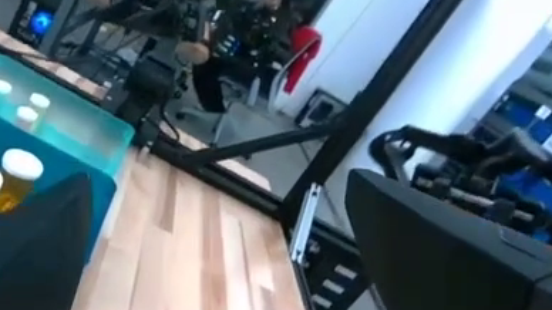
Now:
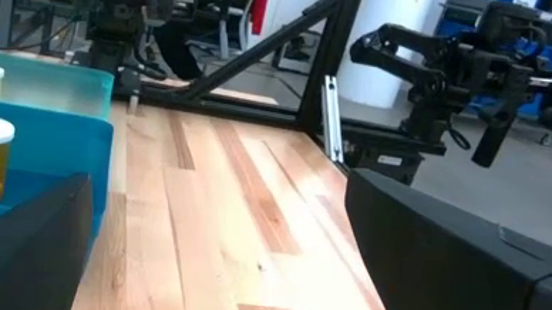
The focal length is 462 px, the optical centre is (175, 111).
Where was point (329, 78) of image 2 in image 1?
[315, 186]
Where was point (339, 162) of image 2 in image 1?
[296, 262]
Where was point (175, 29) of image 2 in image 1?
[213, 66]
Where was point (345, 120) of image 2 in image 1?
[319, 223]
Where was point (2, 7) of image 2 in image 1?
[64, 1]
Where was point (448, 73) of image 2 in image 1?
hidden
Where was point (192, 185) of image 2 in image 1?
[164, 247]
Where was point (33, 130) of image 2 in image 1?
[56, 167]
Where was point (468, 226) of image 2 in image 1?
on the gripper
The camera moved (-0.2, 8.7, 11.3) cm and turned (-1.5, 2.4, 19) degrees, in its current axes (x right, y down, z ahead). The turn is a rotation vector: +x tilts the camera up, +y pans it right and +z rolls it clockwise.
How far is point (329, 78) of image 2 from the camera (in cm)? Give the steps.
Match in image 1: (315, 186)
Lens distortion: small
Without the rotation = (315, 186) rotated by (1.5, -2.4, -19) degrees = (309, 127)
Disparity in y = 127 - 78 = 49 px
Pixels from centre = 127 - 111 = 16 px
Depth = (focal length · move down - pixels from centre · move ahead) / disparity = (462 · 8.7 - 16 · 11.3) / 49 = (4019.4 - 180.8) / 49 = 3838.6 / 49 = 78.3 cm
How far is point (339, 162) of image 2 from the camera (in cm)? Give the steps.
Match in image 1: (296, 262)
Lens distortion: small
Without the rotation = (296, 262) rotated by (1.5, -2.4, -19) degrees = (315, 204)
Disparity in y = 204 - 162 = 42 px
Pixels from centre = 204 - 111 = 93 px
Depth = (focal length · move down - pixels from centre · move ahead) / disparity = (462 · 8.7 - 93 · 11.3) / 42 = (4019.4 - 1050.9) / 42 = 2968.5 / 42 = 70.7 cm
